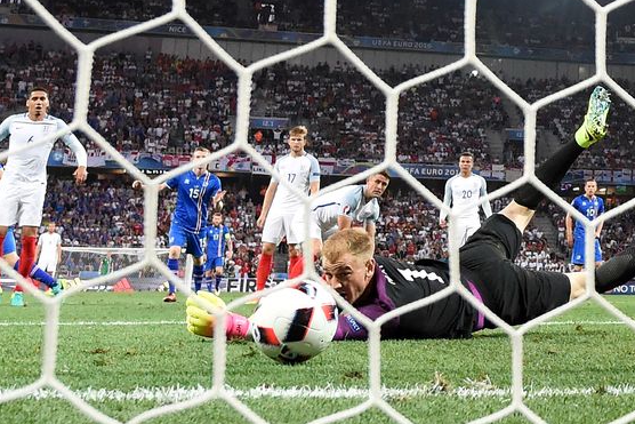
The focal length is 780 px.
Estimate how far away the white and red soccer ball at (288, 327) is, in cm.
247.9
